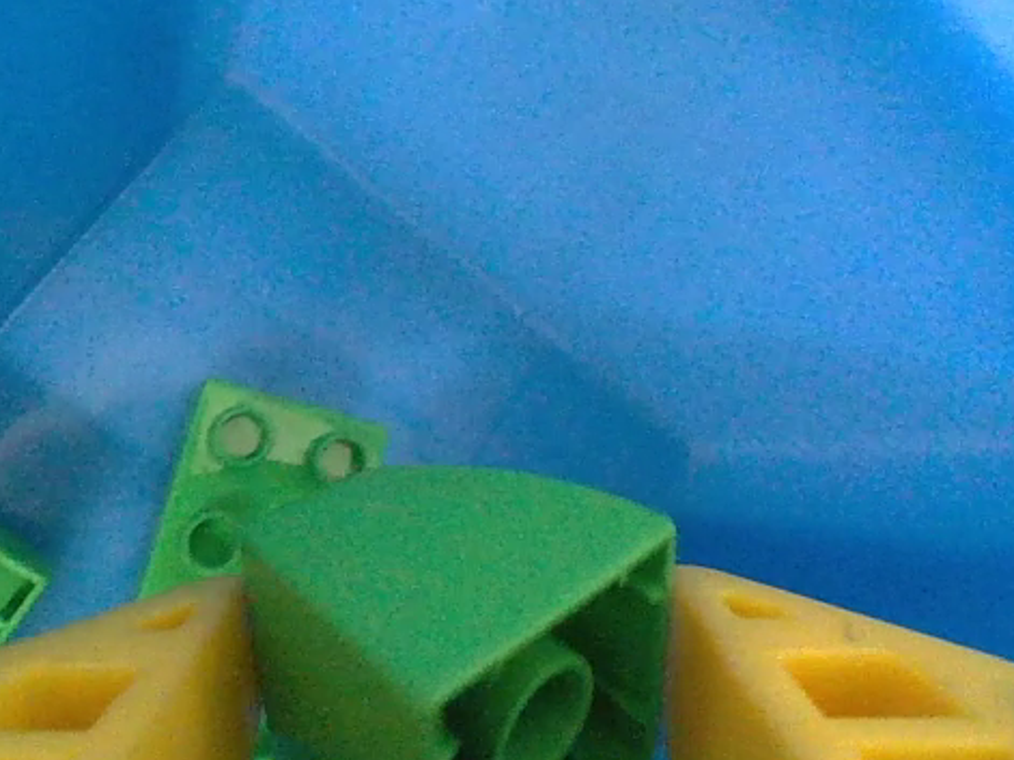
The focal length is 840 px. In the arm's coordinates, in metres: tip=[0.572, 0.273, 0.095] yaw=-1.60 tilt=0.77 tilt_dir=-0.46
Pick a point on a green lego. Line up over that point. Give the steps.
Green lego: pixel (459, 625)
Where the gripper would land: (460, 612)
Gap right in the picture ≈ -0.010 m
Gap up in the picture ≈ 0.002 m
Picture right, in the arm's axes = (cos(yaw), sin(yaw)) = (cos(-1.60), sin(-1.60)) = (-0.029, -1.000)
Picture up, in the arm's axes = (-sin(yaw), cos(yaw)) = (1.000, -0.029)
Move = gap right × picture right + gap up × picture up = -0.010 × (-0.029, -1.000) + 0.002 × (1.000, -0.029) = (0.002, 0.010) m
Goal = tip + move = (0.572, 0.273) + (0.002, 0.010) = (0.574, 0.283) m
Distance to move = √(0.002² + 0.010²) = 0.010 m
Lined up before the move (within 0.02 m)? 0.010 < 0.02, so yes
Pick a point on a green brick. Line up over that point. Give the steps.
Green brick: pixel (259, 453)
Where the gripper would land: (460, 612)
Gap right in the picture ≈ -0.016 m
Gap up in the picture ≈ 0.020 m
Picture right, in the arm's axes = (cos(yaw), sin(yaw)) = (cos(-1.60), sin(-1.60)) = (-0.029, -1.000)
Picture up, in the arm's axes = (-sin(yaw), cos(yaw)) = (1.000, -0.029)
Move = gap right × picture right + gap up × picture up = -0.016 × (-0.029, -1.000) + 0.020 × (1.000, -0.029) = (0.020, 0.015) m
Goal = tip + move = (0.572, 0.273) + (0.020, 0.015) = (0.592, 0.288) m
Distance to move = √(0.020² + 0.015²) = 0.025 m
Lined up before the move (within 0.02 m)? 0.025 ≥ 0.02, so no
